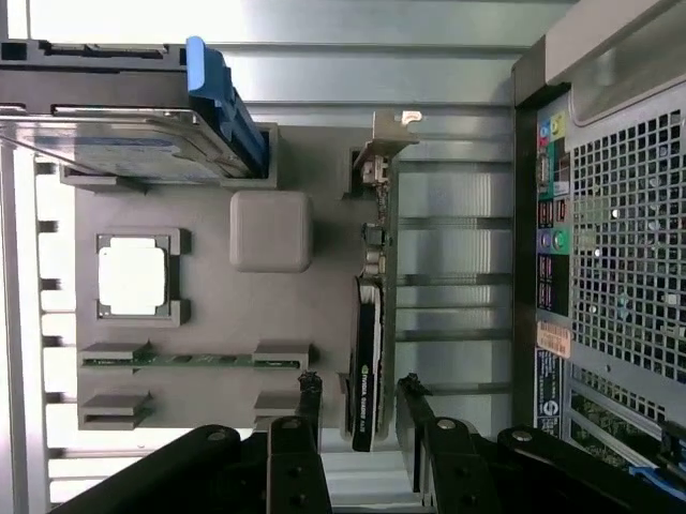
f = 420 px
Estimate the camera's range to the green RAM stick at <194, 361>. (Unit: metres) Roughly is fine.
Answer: 0.27 metres
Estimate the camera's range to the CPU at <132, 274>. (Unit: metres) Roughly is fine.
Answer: 0.27 metres
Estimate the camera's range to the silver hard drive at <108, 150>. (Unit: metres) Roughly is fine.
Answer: 0.19 metres
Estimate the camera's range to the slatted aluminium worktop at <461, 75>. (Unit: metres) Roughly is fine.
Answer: 0.29 metres
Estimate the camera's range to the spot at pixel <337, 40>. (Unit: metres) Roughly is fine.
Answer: 0.29 metres
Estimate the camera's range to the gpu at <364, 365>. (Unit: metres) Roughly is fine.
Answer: 0.22 metres
